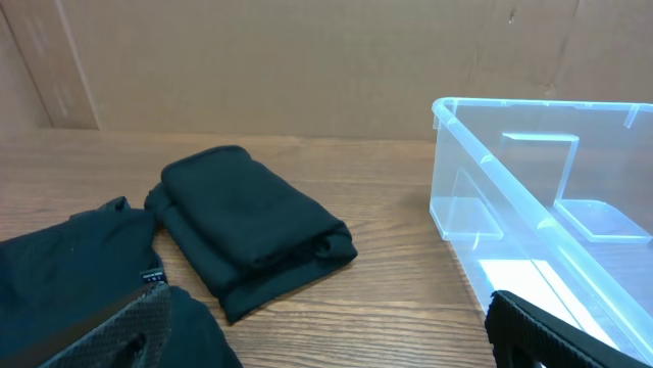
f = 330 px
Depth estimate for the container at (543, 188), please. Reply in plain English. The camera is 42.1 cm from the container at (543, 188).
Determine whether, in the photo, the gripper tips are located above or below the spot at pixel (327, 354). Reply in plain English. The gripper tips appear above the spot at pixel (327, 354) in the photo.
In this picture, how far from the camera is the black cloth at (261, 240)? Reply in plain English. Around 28.7 cm.
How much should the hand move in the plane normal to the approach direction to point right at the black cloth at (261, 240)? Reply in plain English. The alignment correction needed for the black cloth at (261, 240) in gripper coordinates is 5.7 cm left and 9.7 cm down.
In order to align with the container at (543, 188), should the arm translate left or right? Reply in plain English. I'd say right.
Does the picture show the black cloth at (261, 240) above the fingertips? Yes.
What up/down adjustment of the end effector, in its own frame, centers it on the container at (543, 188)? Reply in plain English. For the arm to point straight at the container at (543, 188), its up/down shift in the tool frame is 11.7 cm down.
